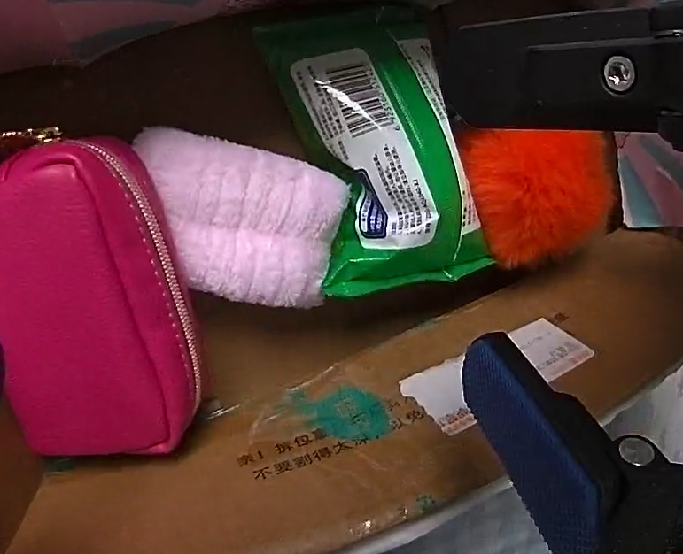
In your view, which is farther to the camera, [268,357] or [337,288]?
[268,357]

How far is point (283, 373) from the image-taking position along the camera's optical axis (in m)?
0.224

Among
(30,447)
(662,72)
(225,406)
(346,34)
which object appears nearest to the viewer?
(662,72)

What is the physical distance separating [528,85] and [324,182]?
0.098 meters

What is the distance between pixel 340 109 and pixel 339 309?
8.3cm

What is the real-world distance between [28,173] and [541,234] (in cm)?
18.1

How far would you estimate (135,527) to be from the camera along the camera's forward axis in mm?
144

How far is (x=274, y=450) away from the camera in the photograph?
6.81 inches

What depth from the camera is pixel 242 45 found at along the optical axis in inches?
7.63

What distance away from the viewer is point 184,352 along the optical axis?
0.515 ft

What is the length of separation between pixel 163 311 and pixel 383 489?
0.082m

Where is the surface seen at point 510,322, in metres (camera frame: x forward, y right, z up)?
(0.214, 0.069, -0.020)

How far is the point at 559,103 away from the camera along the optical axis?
8.0cm

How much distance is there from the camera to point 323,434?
17.7 centimetres

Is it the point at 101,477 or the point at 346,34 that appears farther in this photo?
the point at 346,34

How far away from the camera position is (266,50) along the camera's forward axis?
185 mm

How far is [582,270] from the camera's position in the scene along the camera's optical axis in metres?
0.236

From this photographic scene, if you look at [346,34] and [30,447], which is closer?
[30,447]

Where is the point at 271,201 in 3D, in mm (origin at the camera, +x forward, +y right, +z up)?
(166, -22, 23)

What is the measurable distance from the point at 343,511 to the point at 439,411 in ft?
0.161

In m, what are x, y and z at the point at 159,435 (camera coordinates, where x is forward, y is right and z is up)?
(0.157, -0.054, -0.051)

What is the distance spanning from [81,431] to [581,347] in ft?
0.571

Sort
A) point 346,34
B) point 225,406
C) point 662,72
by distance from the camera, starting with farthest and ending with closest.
point 225,406
point 346,34
point 662,72
